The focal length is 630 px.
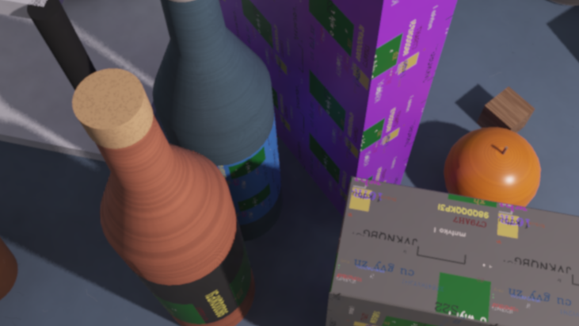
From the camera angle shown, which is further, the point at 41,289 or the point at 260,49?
the point at 41,289

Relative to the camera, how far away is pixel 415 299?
0.315 m

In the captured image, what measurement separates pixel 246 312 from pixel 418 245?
233 mm

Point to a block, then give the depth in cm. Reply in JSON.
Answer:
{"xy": [506, 112], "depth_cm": 56.7}

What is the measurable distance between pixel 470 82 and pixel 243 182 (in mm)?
288

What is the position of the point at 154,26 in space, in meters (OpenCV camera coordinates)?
(-0.137, -0.138, 0.643)

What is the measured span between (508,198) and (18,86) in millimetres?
464

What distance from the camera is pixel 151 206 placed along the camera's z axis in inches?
12.65

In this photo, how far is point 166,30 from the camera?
64.0cm

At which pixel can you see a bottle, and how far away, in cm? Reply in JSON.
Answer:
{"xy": [219, 99], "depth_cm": 36.9}

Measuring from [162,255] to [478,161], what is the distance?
0.914 ft

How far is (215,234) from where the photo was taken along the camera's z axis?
0.356 m

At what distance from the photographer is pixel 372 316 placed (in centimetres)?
34.4

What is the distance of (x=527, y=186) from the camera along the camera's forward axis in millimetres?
503

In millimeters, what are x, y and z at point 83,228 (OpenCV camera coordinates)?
(-184, 59, 563)

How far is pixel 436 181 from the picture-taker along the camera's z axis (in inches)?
22.58

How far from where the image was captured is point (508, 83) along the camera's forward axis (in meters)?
0.618
